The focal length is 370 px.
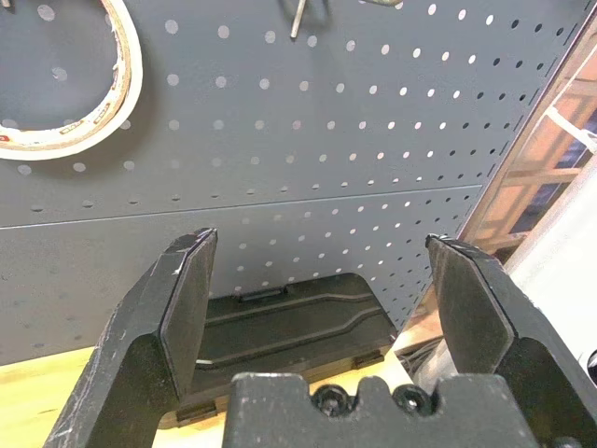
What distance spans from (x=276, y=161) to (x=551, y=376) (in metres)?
0.193

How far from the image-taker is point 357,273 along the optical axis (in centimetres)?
34.8

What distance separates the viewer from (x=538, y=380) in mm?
75

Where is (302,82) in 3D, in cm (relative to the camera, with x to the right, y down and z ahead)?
(0.5, -8.2, 21.7)

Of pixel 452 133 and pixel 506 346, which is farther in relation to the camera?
pixel 452 133

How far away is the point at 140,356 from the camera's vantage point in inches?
3.00

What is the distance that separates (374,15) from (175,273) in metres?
0.191

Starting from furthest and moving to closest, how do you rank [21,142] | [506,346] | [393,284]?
[393,284], [21,142], [506,346]

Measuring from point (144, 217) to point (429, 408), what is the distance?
0.675 ft

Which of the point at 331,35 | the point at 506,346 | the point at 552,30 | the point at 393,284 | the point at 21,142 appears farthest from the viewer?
the point at 393,284

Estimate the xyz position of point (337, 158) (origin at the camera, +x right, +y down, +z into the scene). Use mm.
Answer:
(30, -44, 259)

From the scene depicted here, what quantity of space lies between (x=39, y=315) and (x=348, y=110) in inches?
9.61

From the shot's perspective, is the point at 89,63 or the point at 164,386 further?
the point at 89,63

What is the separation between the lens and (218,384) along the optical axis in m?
0.249

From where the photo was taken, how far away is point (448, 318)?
0.109m

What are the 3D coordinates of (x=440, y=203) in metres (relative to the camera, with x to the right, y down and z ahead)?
(0.131, -0.016, 0.332)

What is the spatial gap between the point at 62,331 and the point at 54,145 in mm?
154

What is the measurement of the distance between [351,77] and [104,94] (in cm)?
13.9

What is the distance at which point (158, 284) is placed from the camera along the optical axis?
9.0cm

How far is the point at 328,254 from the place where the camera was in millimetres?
315

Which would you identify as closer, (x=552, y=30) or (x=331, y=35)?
(x=331, y=35)

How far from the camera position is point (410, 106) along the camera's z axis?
0.844 feet

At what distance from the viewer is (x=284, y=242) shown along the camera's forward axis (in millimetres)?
287
